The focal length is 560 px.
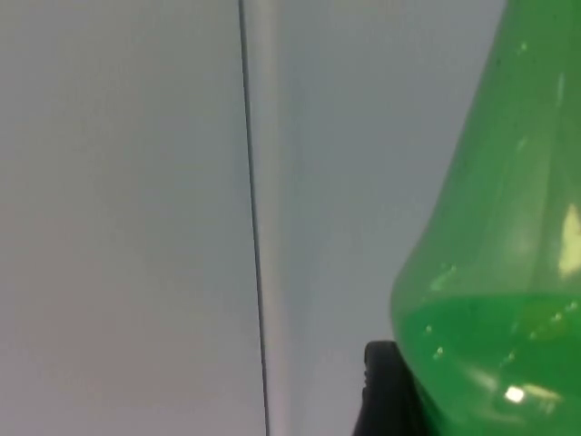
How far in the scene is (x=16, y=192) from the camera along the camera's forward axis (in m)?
0.28

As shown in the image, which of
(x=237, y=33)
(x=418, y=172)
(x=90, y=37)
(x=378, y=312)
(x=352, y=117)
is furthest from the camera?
(x=378, y=312)

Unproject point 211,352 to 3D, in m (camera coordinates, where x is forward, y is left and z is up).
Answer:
(0.351, 0.052, -0.078)

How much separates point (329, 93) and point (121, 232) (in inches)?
5.68

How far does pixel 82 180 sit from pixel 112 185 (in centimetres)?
1.5

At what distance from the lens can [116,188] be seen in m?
0.30

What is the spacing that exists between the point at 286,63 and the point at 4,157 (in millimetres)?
158

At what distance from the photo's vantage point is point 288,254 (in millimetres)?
354

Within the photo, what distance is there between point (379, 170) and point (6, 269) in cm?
22.1

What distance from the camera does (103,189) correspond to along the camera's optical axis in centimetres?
30.2

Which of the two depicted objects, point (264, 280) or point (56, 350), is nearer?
point (56, 350)

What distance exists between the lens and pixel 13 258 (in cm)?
28.7

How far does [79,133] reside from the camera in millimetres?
293

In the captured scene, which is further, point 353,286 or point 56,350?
point 353,286

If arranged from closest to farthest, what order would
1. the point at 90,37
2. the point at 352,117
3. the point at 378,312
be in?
the point at 90,37 < the point at 352,117 < the point at 378,312

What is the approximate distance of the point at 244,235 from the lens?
33.9cm

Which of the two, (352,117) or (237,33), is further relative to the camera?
(352,117)

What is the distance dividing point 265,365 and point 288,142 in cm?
14.9

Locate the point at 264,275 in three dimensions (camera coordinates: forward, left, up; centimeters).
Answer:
(35.3, 1.9, -3.0)

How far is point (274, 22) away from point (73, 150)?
131 millimetres

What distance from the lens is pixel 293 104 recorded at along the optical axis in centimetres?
33.0

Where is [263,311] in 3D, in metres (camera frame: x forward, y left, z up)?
(0.360, 0.020, -0.054)

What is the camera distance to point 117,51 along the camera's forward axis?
0.29m
